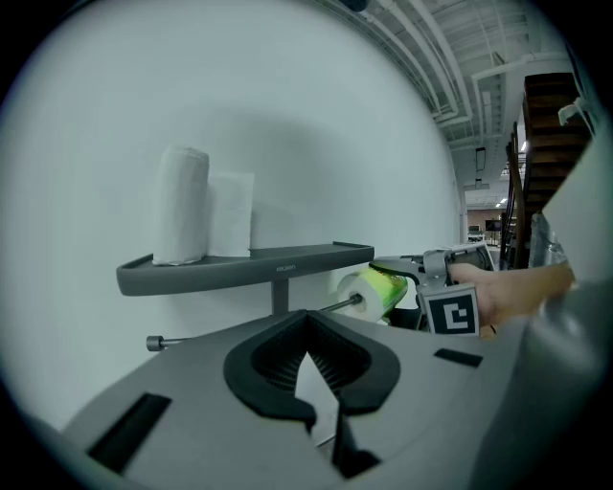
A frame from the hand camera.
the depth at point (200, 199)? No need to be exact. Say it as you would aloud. one hundred fifteen millimetres
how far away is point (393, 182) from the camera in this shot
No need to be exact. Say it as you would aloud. three hundred sixty-four millimetres
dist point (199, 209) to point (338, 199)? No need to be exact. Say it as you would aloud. two hundred twenty-eight millimetres
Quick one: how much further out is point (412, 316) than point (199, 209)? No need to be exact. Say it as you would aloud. forty-six millimetres
